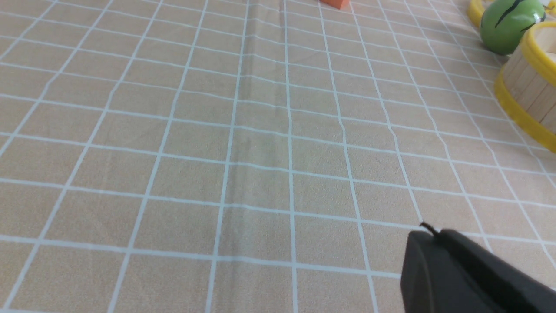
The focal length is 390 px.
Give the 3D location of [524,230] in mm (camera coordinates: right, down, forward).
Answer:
(198, 56, 320)

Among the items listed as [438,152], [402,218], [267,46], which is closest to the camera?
[402,218]

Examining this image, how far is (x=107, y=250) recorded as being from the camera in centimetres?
22.9

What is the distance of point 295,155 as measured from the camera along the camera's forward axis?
0.32 meters

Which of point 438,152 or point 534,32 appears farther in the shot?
point 534,32

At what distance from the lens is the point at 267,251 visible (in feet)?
0.82

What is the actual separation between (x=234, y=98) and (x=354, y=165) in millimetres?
125

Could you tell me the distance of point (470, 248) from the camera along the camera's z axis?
0.327 ft

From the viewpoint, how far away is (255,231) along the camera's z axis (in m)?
0.26

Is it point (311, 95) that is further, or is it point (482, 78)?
point (482, 78)

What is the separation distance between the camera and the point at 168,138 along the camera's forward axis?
1.001ft

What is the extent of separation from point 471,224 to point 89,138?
298 millimetres

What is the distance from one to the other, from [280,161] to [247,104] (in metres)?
0.07

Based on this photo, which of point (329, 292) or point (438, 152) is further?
point (438, 152)

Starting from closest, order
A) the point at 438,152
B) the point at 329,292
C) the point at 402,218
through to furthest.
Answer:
the point at 329,292 → the point at 402,218 → the point at 438,152

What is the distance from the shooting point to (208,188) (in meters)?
0.28

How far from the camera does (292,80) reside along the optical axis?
15.95 inches

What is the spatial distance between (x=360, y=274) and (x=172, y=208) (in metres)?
0.13

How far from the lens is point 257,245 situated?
0.827ft

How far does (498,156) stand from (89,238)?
14.33 inches

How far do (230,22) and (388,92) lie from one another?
0.664 feet

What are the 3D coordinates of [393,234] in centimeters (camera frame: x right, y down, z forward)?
(8.1, 5.3, 28.4)

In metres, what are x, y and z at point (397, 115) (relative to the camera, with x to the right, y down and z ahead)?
(0.119, -0.047, 0.401)
